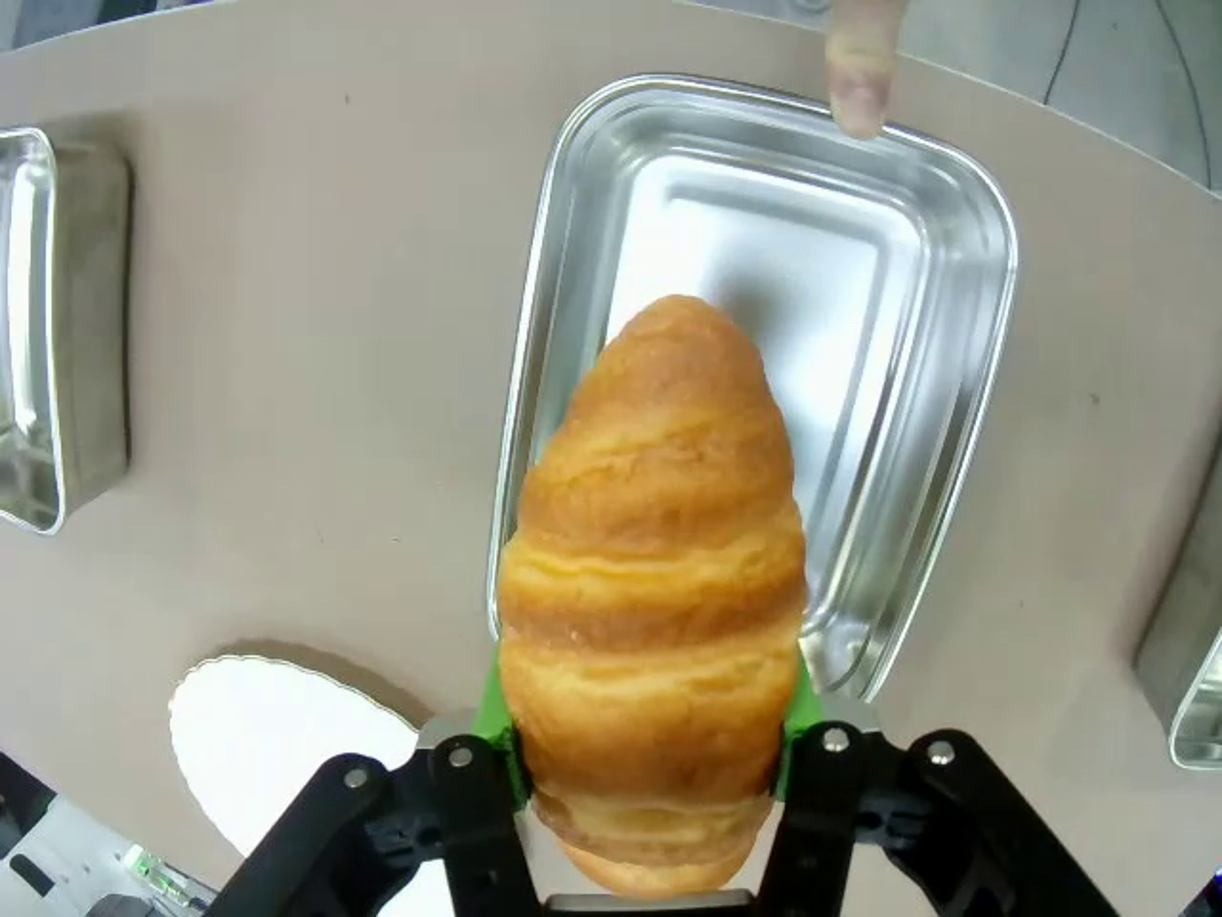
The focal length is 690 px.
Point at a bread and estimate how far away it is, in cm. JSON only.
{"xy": [652, 591], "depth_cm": 10.2}
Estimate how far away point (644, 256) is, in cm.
22.1
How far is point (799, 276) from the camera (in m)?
0.215
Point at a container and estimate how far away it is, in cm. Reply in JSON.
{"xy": [62, 191], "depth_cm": 19.2}
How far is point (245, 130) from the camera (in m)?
0.227
